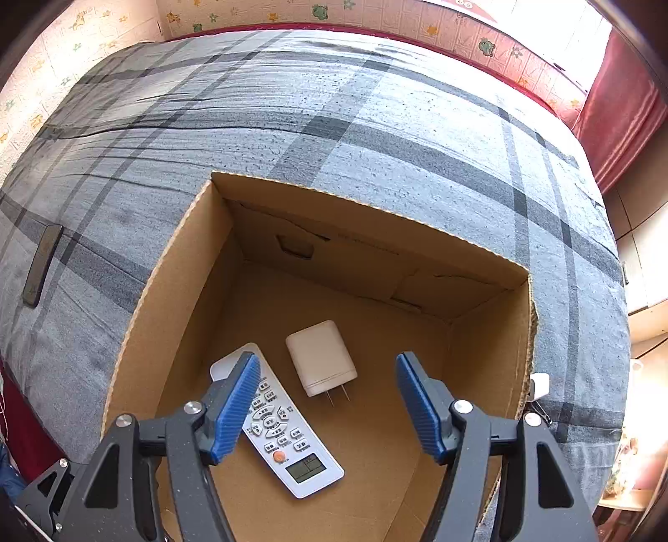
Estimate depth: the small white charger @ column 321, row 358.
18.7 centimeters
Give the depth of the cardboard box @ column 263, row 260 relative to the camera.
22.9 centimeters
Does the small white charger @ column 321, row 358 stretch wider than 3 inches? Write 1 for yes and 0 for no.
0
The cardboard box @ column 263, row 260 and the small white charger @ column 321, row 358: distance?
10.3 centimeters
